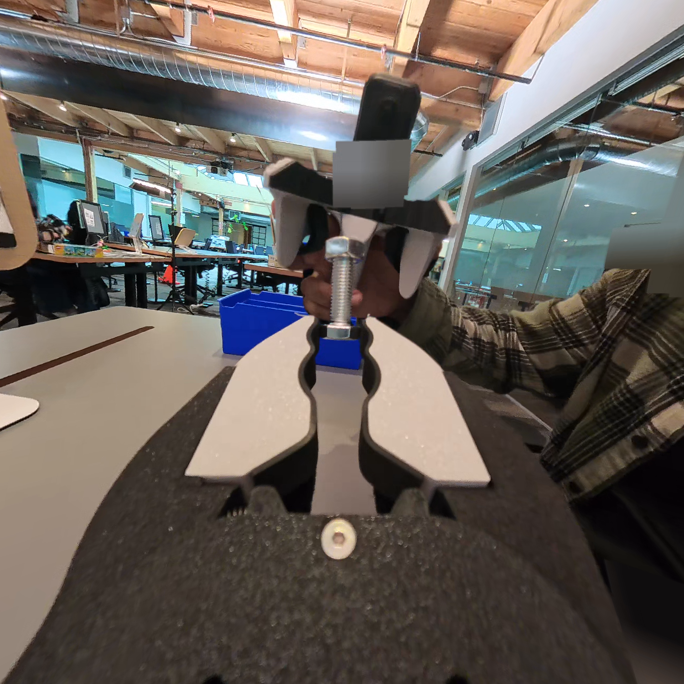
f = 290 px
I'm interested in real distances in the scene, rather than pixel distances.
> Tell me the distance between the spot at pixel (623,439) and the spot at pixel (36,52). Tell me briefly.
~20.3 ft
> between the spot at pixel (623,439) and the spot at pixel (336,90) which is further from camera
Answer in a sentence.
The more distant is the spot at pixel (336,90).
> Tell me the distance from the viewpoint to the spot at pixel (252,133). Tell me briefly.
Depth: 13.0 ft.
> Which object has the greater depth, the spot at pixel (36,52) or the spot at pixel (667,30)? Answer in a sentence.
The spot at pixel (36,52) is the farther one.
> Distance of the spot at pixel (311,372) from the lens? Tell me briefly.
Looks like 0.3 ft.
> need distance the spot at pixel (311,372) to the spot at pixel (667,30)
Tell me briefly.
Close to 9.9 ft.
